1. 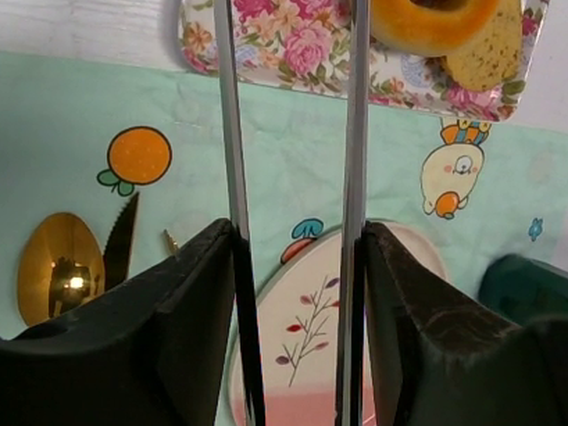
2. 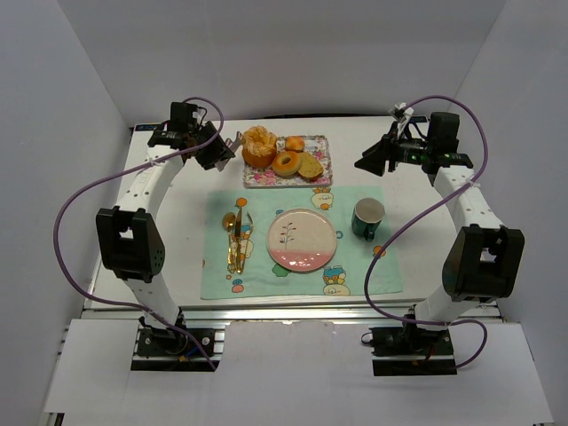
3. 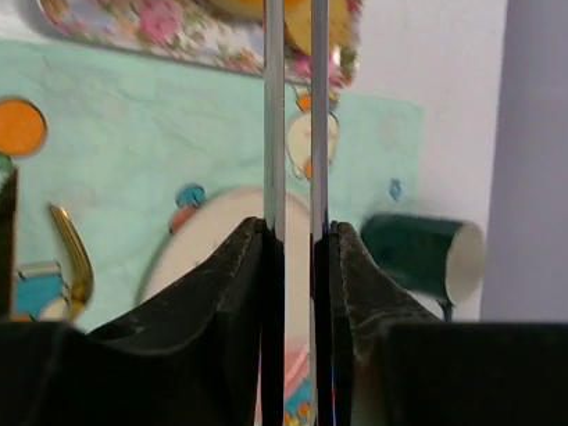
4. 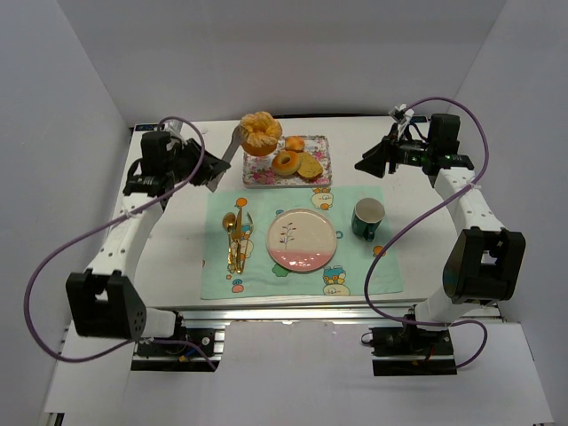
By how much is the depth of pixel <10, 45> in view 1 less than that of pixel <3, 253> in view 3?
6.3 cm
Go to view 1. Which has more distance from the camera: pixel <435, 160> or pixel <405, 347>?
pixel <435, 160>
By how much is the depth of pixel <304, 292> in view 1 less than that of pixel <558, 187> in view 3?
40.1 cm
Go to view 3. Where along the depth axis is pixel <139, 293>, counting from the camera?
39.0 cm
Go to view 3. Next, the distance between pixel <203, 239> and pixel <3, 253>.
13.9 cm
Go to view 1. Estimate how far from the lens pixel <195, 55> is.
29.5 cm
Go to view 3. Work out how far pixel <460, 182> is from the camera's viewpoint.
74.1 cm
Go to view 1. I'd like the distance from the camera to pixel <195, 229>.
34.1 cm
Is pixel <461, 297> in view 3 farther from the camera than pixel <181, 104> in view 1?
yes
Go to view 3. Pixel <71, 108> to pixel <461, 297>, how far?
38.7 cm
